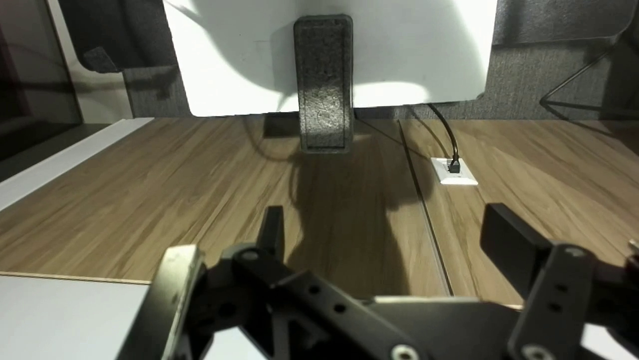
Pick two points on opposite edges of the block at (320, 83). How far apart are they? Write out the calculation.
True span ≈ 5.0 cm
Edge pixels: (297, 84), (352, 83)
Apparent span = √((352 − 297)² + (84 − 83)²) = 55 px
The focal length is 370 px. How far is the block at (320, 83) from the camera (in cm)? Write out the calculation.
Depth = focal length × true span / apparent span = 370 × 5.0 / 55 = 33.6 cm
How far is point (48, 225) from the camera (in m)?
0.729
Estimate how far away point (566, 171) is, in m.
0.891
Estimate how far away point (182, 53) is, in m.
0.368
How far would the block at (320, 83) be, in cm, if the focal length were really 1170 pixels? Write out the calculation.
Depth = focal length × true span / apparent span = 1170 × 5.0 / 55 = 106.4 cm
